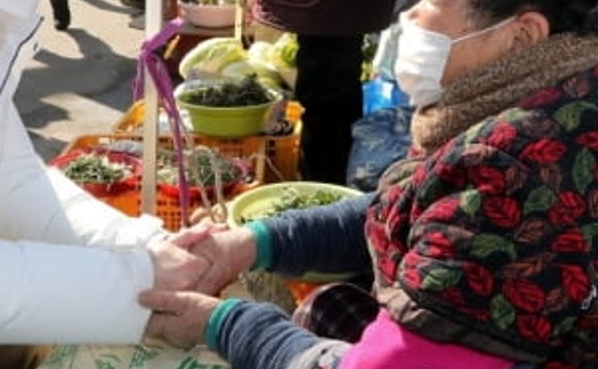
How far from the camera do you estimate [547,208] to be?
4.76ft

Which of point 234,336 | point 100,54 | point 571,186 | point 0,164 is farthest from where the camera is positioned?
point 100,54

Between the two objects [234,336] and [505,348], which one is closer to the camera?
[505,348]

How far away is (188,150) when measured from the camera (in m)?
3.21

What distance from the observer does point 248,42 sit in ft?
16.8

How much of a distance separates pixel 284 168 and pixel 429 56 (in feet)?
6.96

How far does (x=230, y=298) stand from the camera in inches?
79.2

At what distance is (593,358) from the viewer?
1566 millimetres

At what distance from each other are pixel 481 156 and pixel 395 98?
2627 mm

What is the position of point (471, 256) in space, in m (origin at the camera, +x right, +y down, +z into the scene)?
(0.24, 0.10, 1.45)

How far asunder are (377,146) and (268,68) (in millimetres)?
1204

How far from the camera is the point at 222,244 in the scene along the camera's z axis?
2.08m

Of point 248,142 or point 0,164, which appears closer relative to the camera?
point 0,164

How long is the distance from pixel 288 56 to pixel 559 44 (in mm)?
2897

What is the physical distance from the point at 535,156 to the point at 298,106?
260 centimetres

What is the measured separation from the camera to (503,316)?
1466 mm

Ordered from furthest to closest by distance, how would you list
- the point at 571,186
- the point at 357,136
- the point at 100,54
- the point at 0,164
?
the point at 100,54
the point at 357,136
the point at 0,164
the point at 571,186

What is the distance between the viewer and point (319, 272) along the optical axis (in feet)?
7.24

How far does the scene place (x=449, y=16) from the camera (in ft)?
5.37

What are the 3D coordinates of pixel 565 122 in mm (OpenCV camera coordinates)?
(371, -88, 1474)

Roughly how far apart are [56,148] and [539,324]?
3.57 m

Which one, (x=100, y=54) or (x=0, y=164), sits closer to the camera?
(x=0, y=164)

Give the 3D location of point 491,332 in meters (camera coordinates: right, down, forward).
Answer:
(0.26, 0.20, 1.47)
